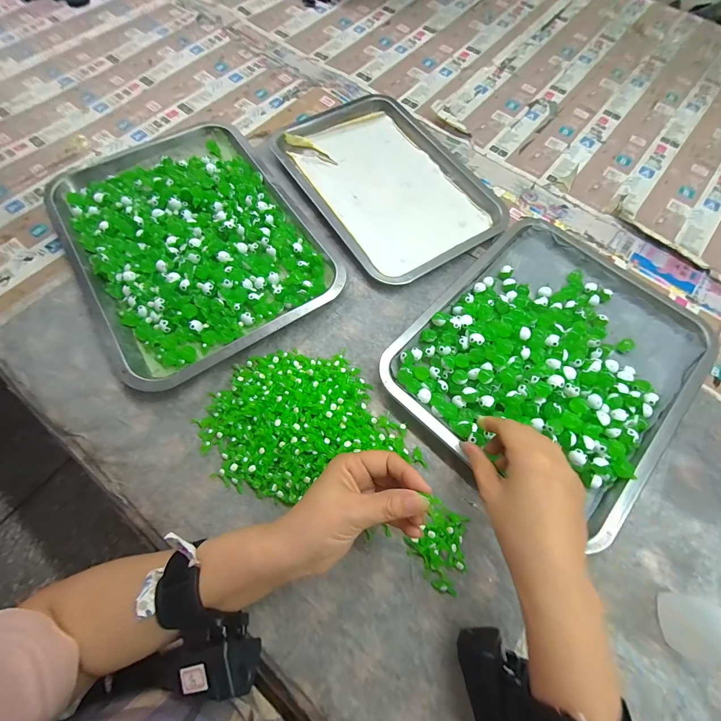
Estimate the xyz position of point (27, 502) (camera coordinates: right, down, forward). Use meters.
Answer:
(-0.944, 0.402, 0.932)

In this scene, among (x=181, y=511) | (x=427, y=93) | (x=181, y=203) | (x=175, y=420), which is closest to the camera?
(x=181, y=511)

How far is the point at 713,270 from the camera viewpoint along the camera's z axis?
0.42m

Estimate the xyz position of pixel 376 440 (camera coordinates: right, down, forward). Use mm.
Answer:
(15, 78, 322)

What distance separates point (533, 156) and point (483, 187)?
0.377ft

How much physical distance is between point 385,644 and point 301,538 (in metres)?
0.13

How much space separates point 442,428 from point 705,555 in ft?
0.85

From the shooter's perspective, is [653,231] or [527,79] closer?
[653,231]

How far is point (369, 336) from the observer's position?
0.37 meters

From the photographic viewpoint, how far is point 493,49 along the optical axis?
1.911 feet

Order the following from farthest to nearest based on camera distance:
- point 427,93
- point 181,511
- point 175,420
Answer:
point 427,93
point 175,420
point 181,511

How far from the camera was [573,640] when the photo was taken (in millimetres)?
193

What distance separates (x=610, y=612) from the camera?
0.935 feet

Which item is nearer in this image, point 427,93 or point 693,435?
point 693,435

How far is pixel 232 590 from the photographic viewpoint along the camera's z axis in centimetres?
23.7

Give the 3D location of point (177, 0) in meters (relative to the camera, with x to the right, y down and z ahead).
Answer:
(-0.342, -0.671, 0.613)

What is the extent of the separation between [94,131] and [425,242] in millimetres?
520

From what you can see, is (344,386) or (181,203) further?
(181,203)

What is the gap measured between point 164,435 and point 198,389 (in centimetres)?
5.5

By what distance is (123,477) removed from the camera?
1.022ft

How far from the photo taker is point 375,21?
605 millimetres

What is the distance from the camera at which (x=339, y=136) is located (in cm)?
48.8

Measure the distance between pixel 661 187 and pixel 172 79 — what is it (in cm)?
76.8
